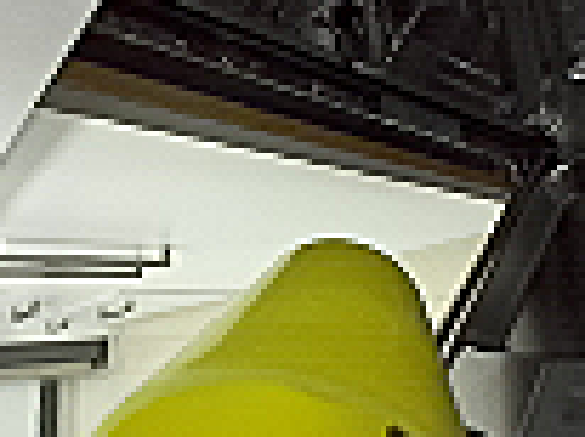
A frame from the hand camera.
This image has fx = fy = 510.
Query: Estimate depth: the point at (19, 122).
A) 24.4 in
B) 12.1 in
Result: B
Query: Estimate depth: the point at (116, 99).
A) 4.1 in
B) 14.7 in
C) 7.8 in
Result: B
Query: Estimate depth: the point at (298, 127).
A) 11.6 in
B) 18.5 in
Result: B
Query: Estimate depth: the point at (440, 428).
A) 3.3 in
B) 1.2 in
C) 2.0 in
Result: A
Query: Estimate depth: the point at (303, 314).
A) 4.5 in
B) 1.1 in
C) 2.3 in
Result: A
